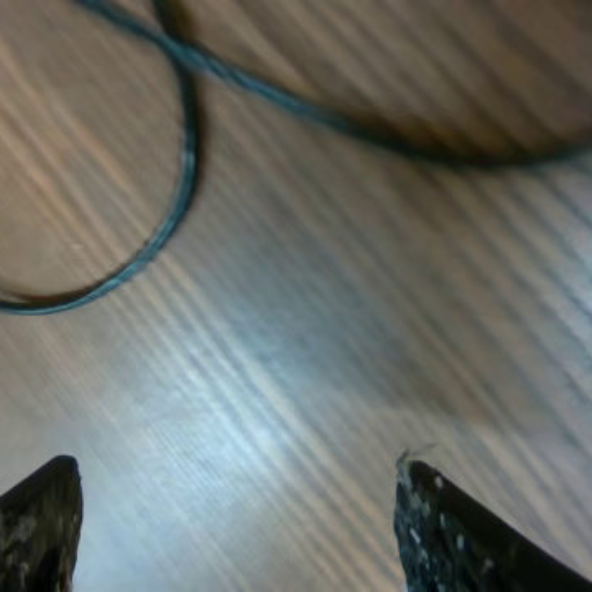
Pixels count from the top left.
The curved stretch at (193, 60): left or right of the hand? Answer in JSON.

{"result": "left"}

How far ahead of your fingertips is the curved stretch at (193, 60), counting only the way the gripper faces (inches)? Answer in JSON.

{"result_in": 3.7}

